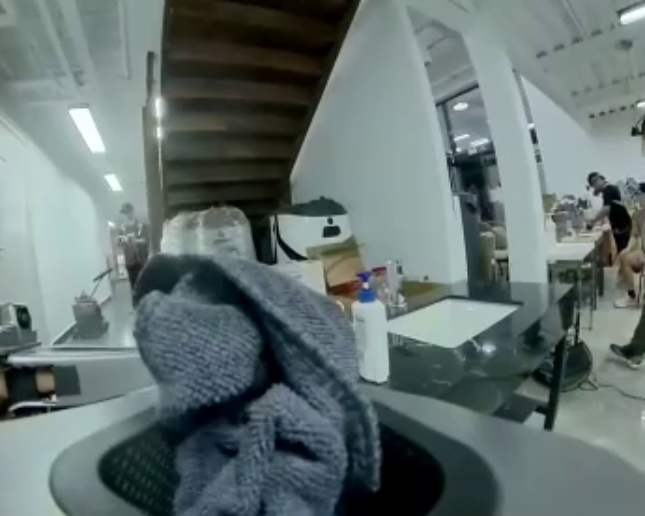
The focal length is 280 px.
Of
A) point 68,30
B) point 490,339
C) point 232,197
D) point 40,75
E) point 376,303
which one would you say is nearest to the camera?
point 376,303

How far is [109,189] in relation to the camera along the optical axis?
11.539ft

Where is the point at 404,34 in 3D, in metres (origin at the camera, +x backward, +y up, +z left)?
(-1.480, 1.381, -0.562)

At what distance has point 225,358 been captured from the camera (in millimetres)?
70

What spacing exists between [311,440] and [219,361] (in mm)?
32

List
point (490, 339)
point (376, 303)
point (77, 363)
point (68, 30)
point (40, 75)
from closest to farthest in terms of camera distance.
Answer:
1. point (77, 363)
2. point (376, 303)
3. point (490, 339)
4. point (68, 30)
5. point (40, 75)

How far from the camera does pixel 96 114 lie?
6.751 feet

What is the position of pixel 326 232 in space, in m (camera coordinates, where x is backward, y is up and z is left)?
(-1.926, 0.172, -0.028)

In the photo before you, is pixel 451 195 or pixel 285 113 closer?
pixel 451 195

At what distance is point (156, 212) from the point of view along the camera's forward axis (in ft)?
7.25

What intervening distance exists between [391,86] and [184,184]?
1.93 m

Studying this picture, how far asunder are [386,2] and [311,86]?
2.828 feet

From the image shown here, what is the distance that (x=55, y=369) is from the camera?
11.8 cm

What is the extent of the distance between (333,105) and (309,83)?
273mm

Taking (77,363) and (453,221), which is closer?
(77,363)

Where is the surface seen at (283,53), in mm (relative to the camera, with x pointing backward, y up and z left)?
(-1754, 1488, 243)

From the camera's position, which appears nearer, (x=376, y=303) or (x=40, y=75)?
(x=376, y=303)

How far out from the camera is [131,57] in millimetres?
1482

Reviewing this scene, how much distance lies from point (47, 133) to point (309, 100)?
2.81m

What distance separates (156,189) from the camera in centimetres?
218.8

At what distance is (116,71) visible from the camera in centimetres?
162.1

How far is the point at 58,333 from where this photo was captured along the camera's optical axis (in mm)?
2022

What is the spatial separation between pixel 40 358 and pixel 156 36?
219.0 cm
